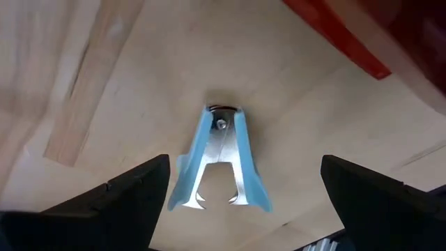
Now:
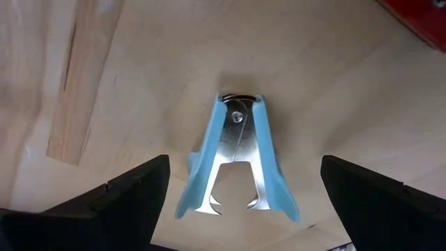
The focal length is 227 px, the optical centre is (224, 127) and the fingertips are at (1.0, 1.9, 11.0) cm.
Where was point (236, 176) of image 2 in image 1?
[219, 174]
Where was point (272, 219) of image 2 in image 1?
[250, 215]
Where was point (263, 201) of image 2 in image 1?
[242, 197]
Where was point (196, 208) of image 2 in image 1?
[184, 203]
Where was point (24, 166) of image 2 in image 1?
[18, 166]
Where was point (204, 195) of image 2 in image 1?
[191, 191]
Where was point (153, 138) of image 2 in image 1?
[146, 142]
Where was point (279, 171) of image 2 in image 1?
[255, 170]
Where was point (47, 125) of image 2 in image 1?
[48, 128]
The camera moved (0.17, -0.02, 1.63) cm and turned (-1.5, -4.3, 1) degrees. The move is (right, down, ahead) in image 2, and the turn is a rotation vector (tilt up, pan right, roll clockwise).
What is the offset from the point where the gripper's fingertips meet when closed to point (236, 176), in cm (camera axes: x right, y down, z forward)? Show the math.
Same point in image 1: (219, 174)
Lens distortion: small
Corrected for the turn = (219, 174) rotated by (1.5, 4.3, -1) degrees = (237, 168)
Shift in y = 168 − 176 = -8 px, too small to triangulate
Estimated depth ≈ 12.7 cm
Right of the camera = (x − centre x) × depth ÷ focal length = (236 − 224) × 12.7 ÷ 227 = 0.7 cm
Down from the camera = (y − centre y) × depth ÷ focal length = (176 − 127) × 12.7 ÷ 227 = 2.7 cm
From the fingertips = (right, down, depth) − fingertips = (0.7, 2.7, 12.7) − (1.0, 1.9, 11.0) = (-0.3, 0.8, 1.7) cm
Would closing now pinch that exact spot? maybe
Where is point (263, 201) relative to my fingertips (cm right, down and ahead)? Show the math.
Same point in image 1: (242, 197)
Lens distortion: small, but the point shifts too little to triangulate reliably
Estimated depth ≈ 9.8 cm
Right of the camera = (x − centre x) × depth ÷ focal length = (263 − 224) × 9.8 ÷ 227 = 1.7 cm
Down from the camera = (y − centre y) × depth ÷ focal length = (201 − 127) × 9.8 ÷ 227 = 3.2 cm
From the fingertips = (right, down, depth) − fingertips = (1.7, 3.2, 9.8) − (1.0, 1.9, 11.0) = (0.7, 1.3, -1.2) cm
Would closing now pinch that exact spot? yes
